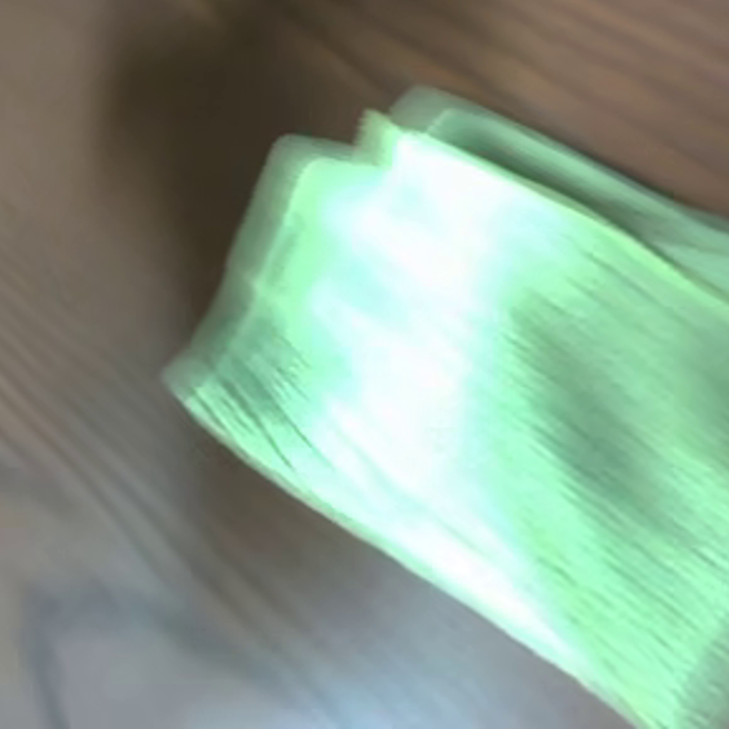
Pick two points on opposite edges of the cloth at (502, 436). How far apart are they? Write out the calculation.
True span ≈ 13.2 cm
Edge pixels: (418, 571), (655, 195)
Span in pixels = √((655 − 418)² + (571 − 195)²) = 444 px
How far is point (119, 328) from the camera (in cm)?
29.9
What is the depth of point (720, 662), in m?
0.20
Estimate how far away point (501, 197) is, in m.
0.22
